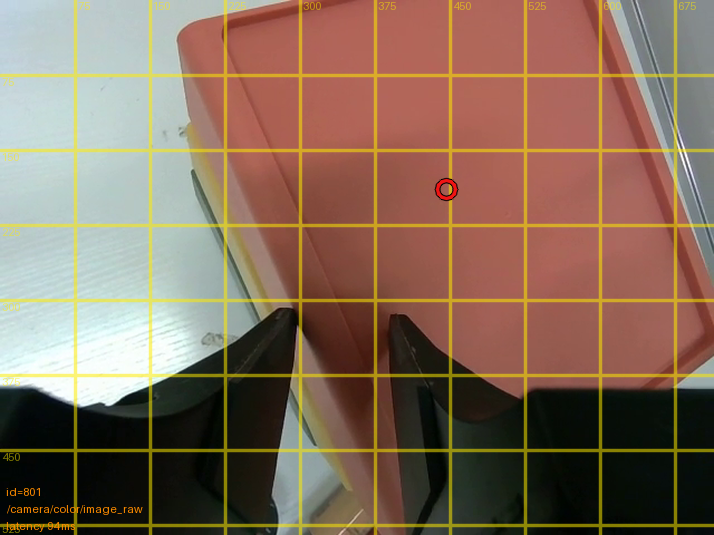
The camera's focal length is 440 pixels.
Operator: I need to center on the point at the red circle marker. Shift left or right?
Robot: right
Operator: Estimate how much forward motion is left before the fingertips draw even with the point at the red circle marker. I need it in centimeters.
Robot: 4.4
